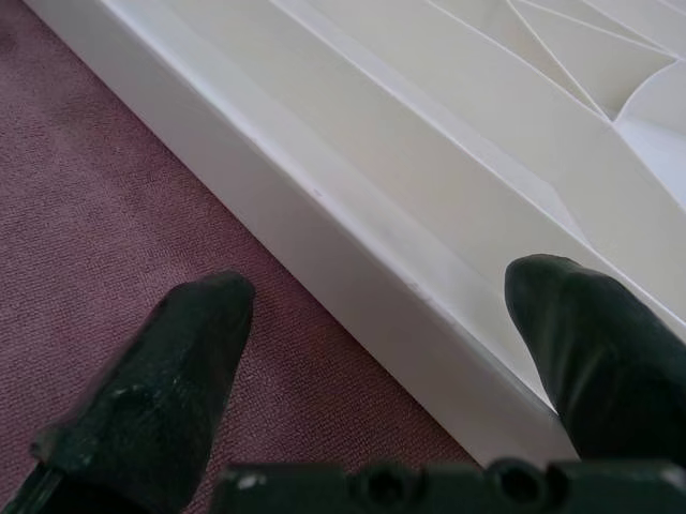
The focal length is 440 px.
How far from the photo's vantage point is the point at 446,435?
11.1 centimetres

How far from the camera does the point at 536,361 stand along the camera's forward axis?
3.38 inches

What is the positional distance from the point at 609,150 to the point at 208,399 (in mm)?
144

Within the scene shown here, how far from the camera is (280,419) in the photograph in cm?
11.0

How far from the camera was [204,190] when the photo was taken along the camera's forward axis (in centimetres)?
15.1

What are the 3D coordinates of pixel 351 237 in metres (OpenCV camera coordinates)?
(0.002, -0.002, 0.090)

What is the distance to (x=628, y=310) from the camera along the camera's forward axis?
0.069 m

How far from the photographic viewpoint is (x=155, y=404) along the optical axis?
0.059m

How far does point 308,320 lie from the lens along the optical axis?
0.421 ft

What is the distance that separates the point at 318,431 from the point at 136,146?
0.117 meters

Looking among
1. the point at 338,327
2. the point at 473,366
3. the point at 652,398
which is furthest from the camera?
the point at 338,327

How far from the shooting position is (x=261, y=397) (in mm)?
112

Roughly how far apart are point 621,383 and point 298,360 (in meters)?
0.079

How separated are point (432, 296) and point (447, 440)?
46 millimetres

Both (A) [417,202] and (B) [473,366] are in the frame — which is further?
(A) [417,202]

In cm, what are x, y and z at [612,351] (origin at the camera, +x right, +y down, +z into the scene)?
(4.0, 1.5, 6.4)

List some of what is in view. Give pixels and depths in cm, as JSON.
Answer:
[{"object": "carpet", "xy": [97, 192], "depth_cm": 14.1}]

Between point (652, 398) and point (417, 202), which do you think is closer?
point (652, 398)
